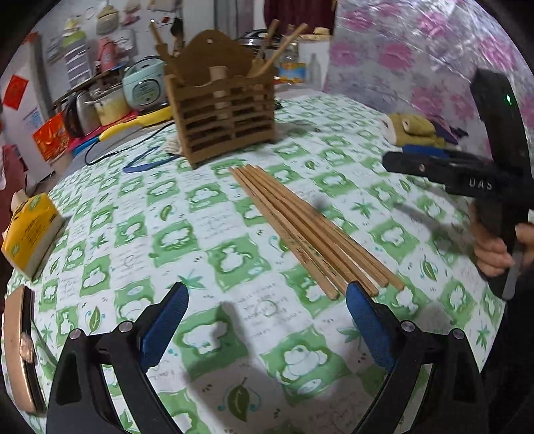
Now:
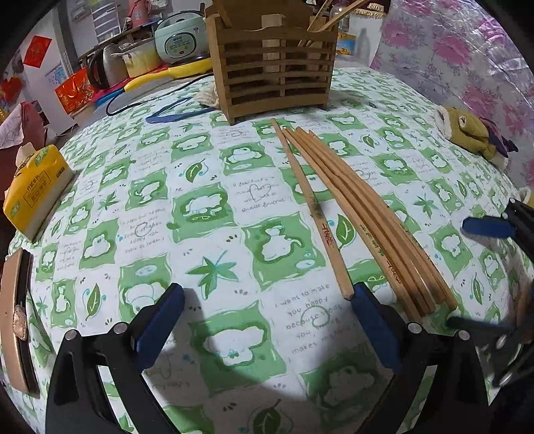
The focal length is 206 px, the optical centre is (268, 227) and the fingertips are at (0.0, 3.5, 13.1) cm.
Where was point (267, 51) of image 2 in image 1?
[216, 101]
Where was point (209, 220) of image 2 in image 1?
[180, 248]
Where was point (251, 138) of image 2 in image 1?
[210, 179]
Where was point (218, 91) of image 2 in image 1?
[180, 140]
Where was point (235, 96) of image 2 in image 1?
[195, 144]
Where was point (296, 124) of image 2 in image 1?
[246, 161]
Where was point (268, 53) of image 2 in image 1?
[217, 103]
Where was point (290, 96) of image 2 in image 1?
[241, 137]
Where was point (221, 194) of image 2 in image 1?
[188, 228]
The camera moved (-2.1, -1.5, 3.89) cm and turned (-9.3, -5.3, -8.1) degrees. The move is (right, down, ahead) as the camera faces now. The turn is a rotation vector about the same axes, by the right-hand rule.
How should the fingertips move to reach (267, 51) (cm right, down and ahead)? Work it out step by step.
In image 1: (216, 101)
Lens distortion: too large to triangulate
Depth ≈ 15.8 cm
Right of the camera ≈ -0.1 cm
Down from the camera ≈ -18.6 cm
Offset = (right, down, depth) - fingertips = (-0.1, -18.6, 15.8) - (0.0, 3.5, 13.1) = (-0.1, -22.1, 2.7) cm
Would the fingertips close on that exact spot? no
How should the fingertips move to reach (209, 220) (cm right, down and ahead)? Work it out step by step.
In image 1: (180, 248)
Lens distortion: small
Without the rotation = (180, 248) rotated by (9.3, 5.3, 8.1) degrees = (202, 204)
Shift in y = 204 - 220 = -16 px
Pixels from centre = 204 - 227 = -23 px
Depth = (focal length × move down - pixels from centre × move ahead) / shift = (206 × (-1.5) - (-23) × 3.89) / (-16) = (-309 - (-89.47)) / (-16) = -219.53 / (-16) = 13.7 cm
Right of the camera = (x - centre x) × depth / focal length = (209 - 268) × 13.7 / 206 = -3.9 cm
Down from the camera = (y - centre y) × depth / focal length = (220 - 227) × 13.7 / 206 = -0.5 cm
Offset = (right, down, depth) - fingertips = (-3.9, -0.5, 13.7) - (0.0, 3.5, 13.1) = (-3.9, -4.0, 0.6) cm
Would the fingertips close on that exact spot? no
